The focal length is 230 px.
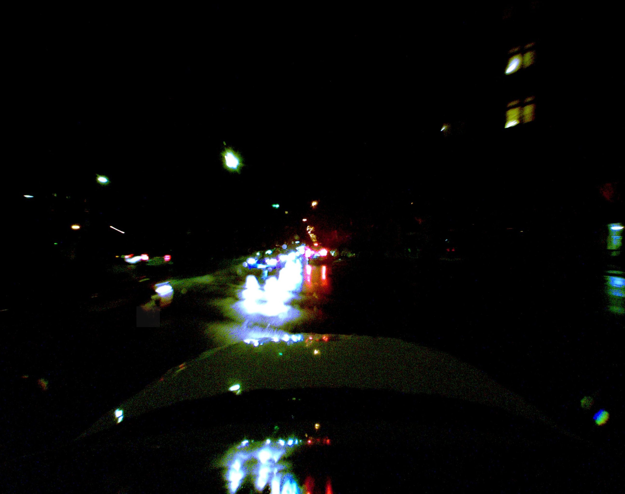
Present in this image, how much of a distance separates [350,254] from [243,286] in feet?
69.1

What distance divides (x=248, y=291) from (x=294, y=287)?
1.64m

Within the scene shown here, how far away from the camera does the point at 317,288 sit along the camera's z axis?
8.28 meters

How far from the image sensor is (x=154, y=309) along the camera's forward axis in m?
4.78

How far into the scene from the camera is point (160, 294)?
4.98m

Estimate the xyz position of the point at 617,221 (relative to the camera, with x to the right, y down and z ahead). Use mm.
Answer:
(21270, -1679, 16518)

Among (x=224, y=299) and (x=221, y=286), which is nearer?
(x=224, y=299)

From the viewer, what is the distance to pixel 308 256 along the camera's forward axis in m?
23.7

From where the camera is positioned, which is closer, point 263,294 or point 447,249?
point 263,294

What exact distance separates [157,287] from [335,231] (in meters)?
22.7

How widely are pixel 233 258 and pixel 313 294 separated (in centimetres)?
2847

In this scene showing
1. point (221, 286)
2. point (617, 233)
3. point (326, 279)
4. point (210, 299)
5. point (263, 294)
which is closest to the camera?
point (210, 299)

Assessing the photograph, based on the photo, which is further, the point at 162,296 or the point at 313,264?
the point at 313,264

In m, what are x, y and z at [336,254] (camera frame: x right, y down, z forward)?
(2.64, 1.13, 31.19)

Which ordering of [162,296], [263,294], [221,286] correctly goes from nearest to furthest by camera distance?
[162,296], [263,294], [221,286]

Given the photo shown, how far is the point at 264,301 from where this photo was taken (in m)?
6.49

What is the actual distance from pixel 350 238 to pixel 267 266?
4631cm

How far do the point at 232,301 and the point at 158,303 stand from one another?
179 cm

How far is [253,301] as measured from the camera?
645 cm

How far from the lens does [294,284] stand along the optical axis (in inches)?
367

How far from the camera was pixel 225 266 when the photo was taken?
45002 millimetres

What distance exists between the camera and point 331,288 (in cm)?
811

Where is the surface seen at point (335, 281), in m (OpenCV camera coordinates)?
(0.76, 1.47, 9.70)
